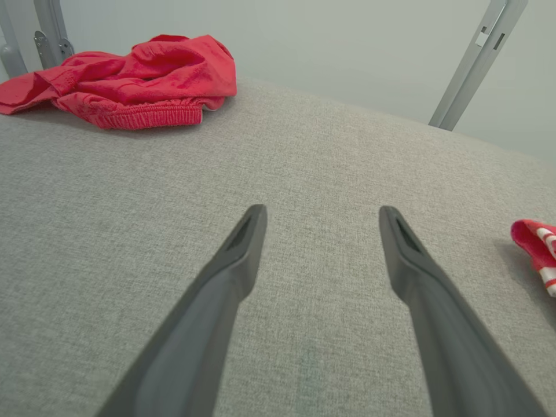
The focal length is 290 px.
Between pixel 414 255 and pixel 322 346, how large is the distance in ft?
0.341

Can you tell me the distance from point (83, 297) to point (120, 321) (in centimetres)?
2.6

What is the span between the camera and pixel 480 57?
58.2cm

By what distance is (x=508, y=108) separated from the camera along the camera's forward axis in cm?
63.2

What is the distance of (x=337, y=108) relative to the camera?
15.15 inches

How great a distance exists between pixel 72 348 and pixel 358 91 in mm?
717

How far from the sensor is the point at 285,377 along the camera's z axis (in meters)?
0.148

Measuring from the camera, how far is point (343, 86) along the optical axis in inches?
26.96

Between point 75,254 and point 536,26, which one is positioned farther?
point 536,26

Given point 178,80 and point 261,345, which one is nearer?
point 261,345

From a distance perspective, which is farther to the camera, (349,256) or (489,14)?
(489,14)

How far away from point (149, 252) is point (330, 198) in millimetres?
138

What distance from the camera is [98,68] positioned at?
267 millimetres

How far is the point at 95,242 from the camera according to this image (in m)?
0.185

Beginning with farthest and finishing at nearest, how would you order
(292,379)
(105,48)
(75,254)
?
(105,48) → (75,254) → (292,379)

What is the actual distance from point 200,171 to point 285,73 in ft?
1.827

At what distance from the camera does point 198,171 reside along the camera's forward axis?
0.238 meters

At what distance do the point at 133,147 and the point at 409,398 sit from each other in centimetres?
26.8

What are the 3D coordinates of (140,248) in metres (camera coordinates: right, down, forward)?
(-0.084, 0.025, 0.185)

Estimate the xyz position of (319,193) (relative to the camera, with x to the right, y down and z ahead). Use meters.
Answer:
(0.035, -0.013, 0.237)

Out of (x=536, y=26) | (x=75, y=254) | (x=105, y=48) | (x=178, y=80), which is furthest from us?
(x=105, y=48)

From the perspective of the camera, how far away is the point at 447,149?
1.140ft

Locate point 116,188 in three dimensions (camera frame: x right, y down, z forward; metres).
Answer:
(-0.116, -0.015, 0.216)
